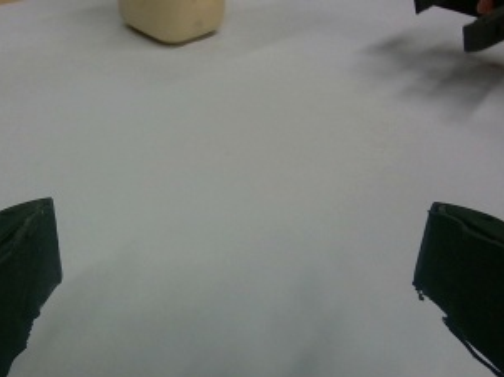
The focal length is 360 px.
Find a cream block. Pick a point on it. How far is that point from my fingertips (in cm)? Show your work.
Where the fingertips would meet: pixel (234, 224), depth ≈ 11.4 cm
Cream block: pixel (176, 20), depth ≈ 31.5 cm
Ahead = object depth − fingertip depth = 31.5 − 11.4 = 20.1 cm
Right of the fingertips ≈ -3.4 cm
Down from the fingertips ≈ -16.4 cm
Distance = √(ahead² + right² + down²) = √(20.1² + (-3.4)² + (-16.4)²) = 26.2 cm
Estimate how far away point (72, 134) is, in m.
0.233
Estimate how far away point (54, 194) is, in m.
0.195
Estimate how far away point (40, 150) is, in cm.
21.9
